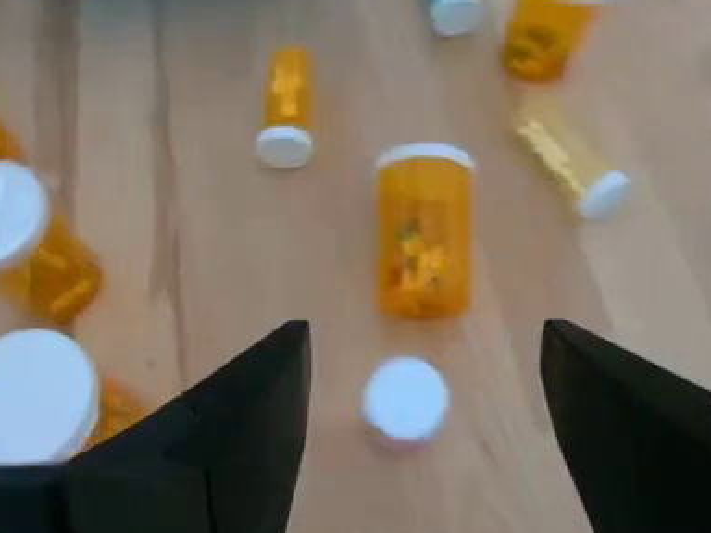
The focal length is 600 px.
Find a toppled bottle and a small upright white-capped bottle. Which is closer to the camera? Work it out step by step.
Toppled bottle: at (421, 228), depth ~ 25.4 cm
Small upright white-capped bottle: at (406, 402), depth ~ 19.0 cm
Depths: 19.0 < 25.4
Answer: small upright white-capped bottle
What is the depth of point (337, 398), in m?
0.251
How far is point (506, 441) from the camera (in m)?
0.244
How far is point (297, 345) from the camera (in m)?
0.093
